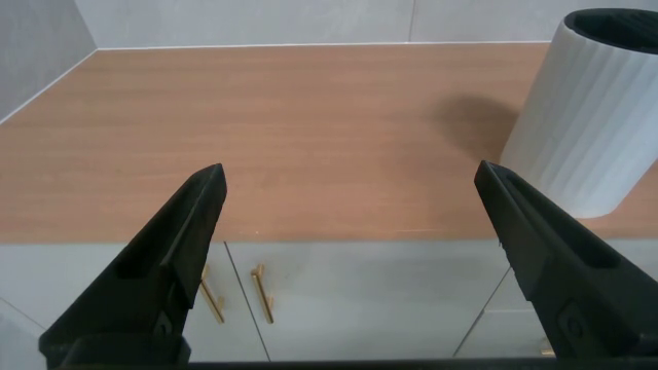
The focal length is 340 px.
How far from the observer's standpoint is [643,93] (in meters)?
0.308

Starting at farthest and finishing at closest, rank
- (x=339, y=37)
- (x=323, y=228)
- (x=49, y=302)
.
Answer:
(x=339, y=37), (x=49, y=302), (x=323, y=228)

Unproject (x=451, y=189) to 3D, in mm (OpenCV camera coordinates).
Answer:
(169, 3, 462)

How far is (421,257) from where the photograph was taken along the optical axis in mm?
458

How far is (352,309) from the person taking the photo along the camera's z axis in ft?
1.912

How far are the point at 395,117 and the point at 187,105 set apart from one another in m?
0.395

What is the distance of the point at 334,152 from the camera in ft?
1.729

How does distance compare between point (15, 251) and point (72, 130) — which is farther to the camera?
point (72, 130)

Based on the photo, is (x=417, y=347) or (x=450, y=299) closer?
(x=450, y=299)

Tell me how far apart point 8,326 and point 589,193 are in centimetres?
93.6

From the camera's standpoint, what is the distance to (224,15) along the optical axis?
0.810 meters

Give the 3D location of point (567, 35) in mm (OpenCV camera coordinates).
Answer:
(249, -159, 348)

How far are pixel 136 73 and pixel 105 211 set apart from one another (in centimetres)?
44.9

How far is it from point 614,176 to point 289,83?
0.563 metres

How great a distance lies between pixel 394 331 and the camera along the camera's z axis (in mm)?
664

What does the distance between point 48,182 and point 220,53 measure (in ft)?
1.629

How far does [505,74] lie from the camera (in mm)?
734

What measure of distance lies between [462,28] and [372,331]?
75.1cm

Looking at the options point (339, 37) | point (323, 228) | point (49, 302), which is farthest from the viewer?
point (339, 37)

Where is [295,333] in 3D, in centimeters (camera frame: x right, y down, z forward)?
(-6.8, 29.0, 65.7)

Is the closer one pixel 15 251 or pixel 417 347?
pixel 15 251

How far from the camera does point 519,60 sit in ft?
2.602

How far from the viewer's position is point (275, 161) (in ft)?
1.674
